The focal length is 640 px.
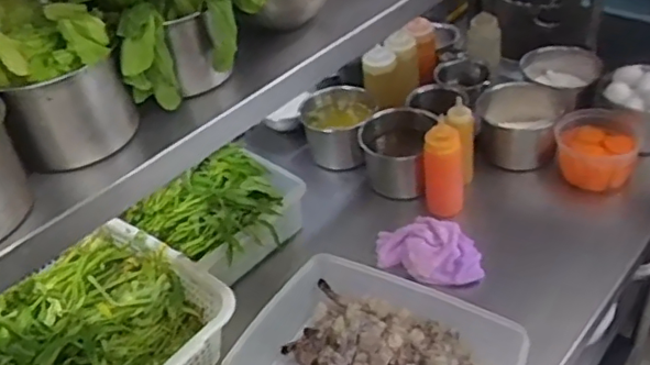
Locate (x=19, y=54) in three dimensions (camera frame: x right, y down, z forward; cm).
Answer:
(-22.5, -9.4, 47.6)

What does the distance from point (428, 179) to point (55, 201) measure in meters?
0.682

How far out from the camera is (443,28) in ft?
4.305

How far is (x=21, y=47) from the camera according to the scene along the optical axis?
489 mm

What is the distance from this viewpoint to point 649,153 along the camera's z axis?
1.130 meters

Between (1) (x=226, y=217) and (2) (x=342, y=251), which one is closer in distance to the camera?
(1) (x=226, y=217)

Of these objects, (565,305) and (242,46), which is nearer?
(242,46)

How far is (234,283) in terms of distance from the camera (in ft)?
3.267

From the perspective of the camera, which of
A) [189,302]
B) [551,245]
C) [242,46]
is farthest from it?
[551,245]

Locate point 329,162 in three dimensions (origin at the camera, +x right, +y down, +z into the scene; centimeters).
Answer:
(0.9, -4.0, 126.6)

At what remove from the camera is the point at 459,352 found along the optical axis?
2.790 ft

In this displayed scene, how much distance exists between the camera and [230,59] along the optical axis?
1.937 feet

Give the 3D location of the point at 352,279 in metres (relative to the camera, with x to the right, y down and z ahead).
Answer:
(0.041, 0.144, 0.955)

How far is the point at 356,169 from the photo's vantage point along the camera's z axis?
1212mm

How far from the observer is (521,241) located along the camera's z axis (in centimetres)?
120.6

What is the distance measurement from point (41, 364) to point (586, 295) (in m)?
0.966

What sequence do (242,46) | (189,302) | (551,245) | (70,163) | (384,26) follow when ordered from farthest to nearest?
(551,245)
(189,302)
(384,26)
(242,46)
(70,163)

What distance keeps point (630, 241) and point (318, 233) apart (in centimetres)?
58.6

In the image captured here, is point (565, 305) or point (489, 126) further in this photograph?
point (565, 305)

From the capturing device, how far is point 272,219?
1015 millimetres

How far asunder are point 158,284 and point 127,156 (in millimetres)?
420

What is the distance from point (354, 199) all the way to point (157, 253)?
36.4 centimetres

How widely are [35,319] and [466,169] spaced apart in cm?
69.8
